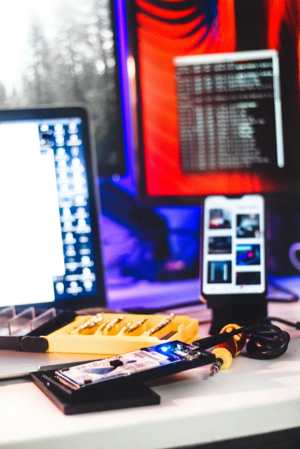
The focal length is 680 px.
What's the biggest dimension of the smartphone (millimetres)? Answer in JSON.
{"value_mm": 140}

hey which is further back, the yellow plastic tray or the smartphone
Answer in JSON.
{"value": "smartphone"}

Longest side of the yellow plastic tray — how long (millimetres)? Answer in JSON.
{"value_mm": 175}

